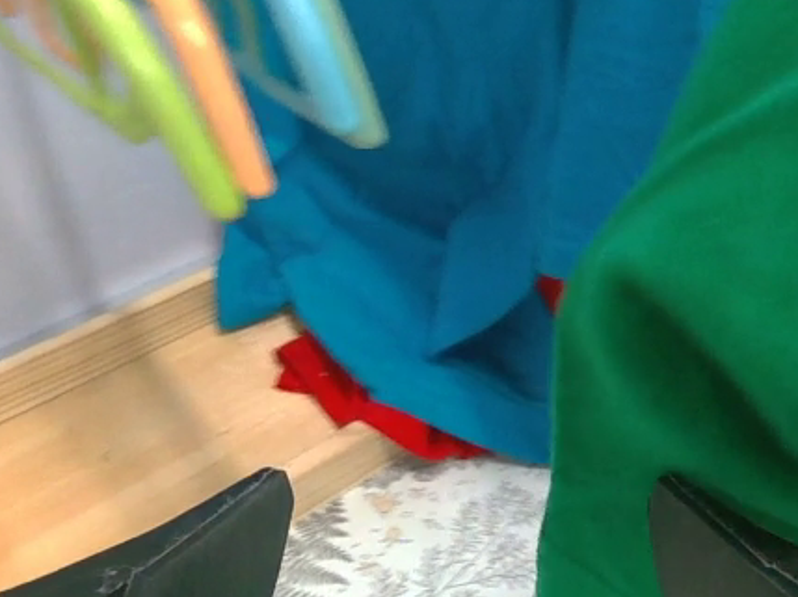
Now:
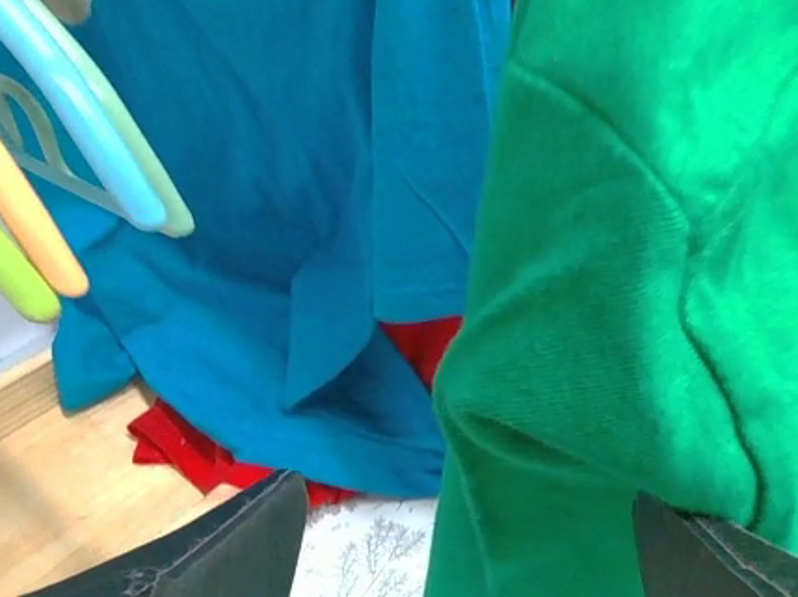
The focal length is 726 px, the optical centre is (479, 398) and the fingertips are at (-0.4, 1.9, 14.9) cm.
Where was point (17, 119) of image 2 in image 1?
[225, 11]
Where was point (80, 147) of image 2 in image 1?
[283, 41]
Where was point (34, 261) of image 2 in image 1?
[225, 155]
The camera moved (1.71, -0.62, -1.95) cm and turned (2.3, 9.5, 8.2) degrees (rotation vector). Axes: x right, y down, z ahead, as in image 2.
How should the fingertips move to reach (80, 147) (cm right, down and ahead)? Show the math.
Same point in image 1: (283, 41)
Lens distortion: small
Corrected for the turn = (283, 41) rotated by (-2.3, -9.5, -8.2) degrees = (101, 96)
Disparity in y = 96 - 147 = -51 px
Pixels from centre = 96 - 398 = -302 px
Depth = (focal length · move down - pixels from centre · move ahead) / disparity = (726 · (-0.62) - (-302) · (-1.95)) / (-51) = (-450.12 - 588.9) / (-51) = -1039.02 / (-51) = 20.4 cm
Right of the camera ≈ -11.4 cm
Down from the camera ≈ -7.1 cm
From the fingertips = (right, down, depth) - fingertips = (-11.4, -7.1, 20.4) - (-0.4, 1.9, 14.9) = (-11.0, -9.0, 5.5) cm
If I closed now, would that point be between the fingertips? no
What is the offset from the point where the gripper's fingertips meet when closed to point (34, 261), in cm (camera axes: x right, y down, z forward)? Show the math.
Same point in image 1: (225, 155)
Lens distortion: small
Corrected for the turn = (225, 155) rotated by (-2.3, -9.5, -8.2) degrees = (51, 219)
Disparity in y = 219 - 261 = -42 px
Pixels from centre = 219 - 398 = -179 px
Depth = (focal length · move down - pixels from centre · move ahead) / disparity = (726 · (-0.62) - (-179) · (-1.95)) / (-42) = (-450.12 - 349.05) / (-42) = -799.17 / (-42) = 19.0 cm
Right of the camera ≈ -11.8 cm
Down from the camera ≈ -3.6 cm
From the fingertips = (right, down, depth) - fingertips = (-11.8, -3.6, 19.0) - (-0.4, 1.9, 14.9) = (-11.4, -5.5, 4.1) cm
If I closed now, would that point be between the fingertips? no
